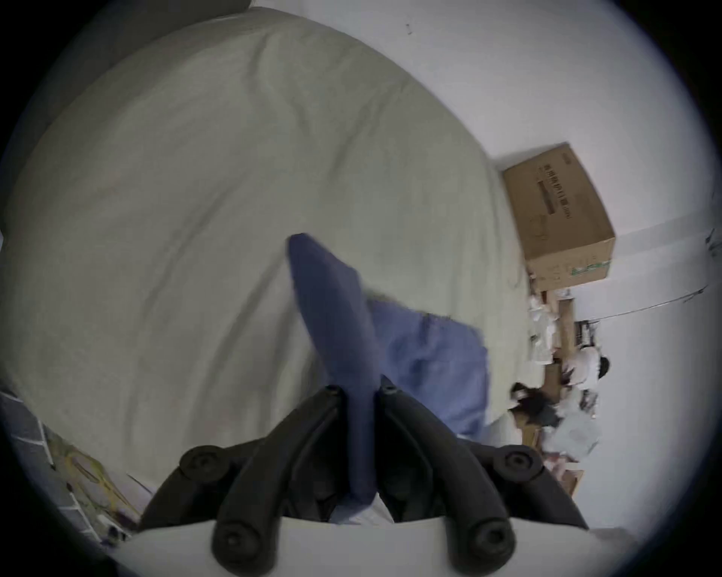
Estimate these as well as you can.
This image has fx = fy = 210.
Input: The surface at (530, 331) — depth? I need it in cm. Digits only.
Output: 73.1
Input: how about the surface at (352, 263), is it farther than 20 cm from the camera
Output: yes
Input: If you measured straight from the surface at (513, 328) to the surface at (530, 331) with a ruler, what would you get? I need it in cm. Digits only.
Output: 31.2
